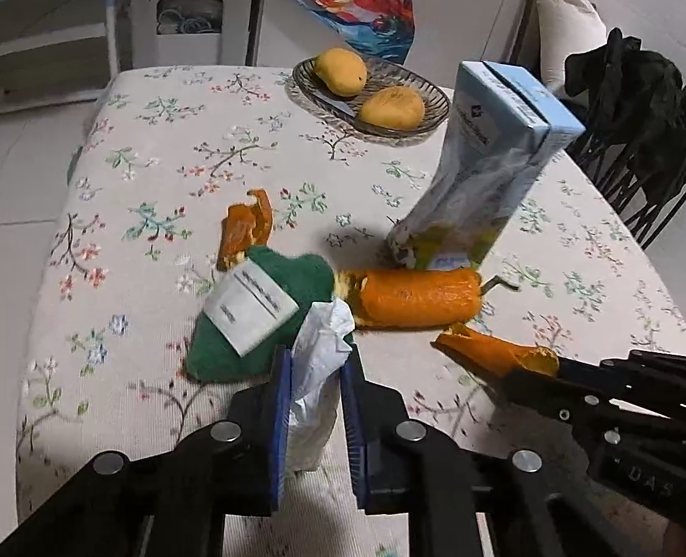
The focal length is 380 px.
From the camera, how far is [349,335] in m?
0.132

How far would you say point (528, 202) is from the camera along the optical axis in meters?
0.301

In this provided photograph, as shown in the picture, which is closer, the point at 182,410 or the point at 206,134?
the point at 182,410

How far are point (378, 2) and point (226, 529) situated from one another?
1.199 meters

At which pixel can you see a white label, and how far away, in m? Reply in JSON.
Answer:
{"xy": [250, 323], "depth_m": 0.149}

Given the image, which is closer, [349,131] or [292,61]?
[349,131]

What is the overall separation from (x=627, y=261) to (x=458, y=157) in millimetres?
269

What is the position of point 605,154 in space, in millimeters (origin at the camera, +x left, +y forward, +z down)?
(-928, 1064, -416)

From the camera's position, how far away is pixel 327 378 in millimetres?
116

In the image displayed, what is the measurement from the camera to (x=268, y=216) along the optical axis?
0.652 ft

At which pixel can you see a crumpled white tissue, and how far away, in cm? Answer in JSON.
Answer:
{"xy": [320, 372], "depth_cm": 11.6}

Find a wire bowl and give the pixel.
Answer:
[431, 102]

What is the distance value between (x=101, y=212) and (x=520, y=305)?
0.854ft

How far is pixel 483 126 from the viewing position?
0.128 m

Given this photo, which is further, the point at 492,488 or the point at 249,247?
the point at 249,247

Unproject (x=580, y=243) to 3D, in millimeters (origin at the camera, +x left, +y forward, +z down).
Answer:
(-205, 285, -27)

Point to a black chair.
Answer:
[648, 136]

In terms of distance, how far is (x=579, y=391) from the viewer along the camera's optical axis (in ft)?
0.466

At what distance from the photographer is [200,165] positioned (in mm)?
233

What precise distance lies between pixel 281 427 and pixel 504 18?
1.491 metres

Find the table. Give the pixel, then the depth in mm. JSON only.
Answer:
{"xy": [188, 149], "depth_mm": 240}

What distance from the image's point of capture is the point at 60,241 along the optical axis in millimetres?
170
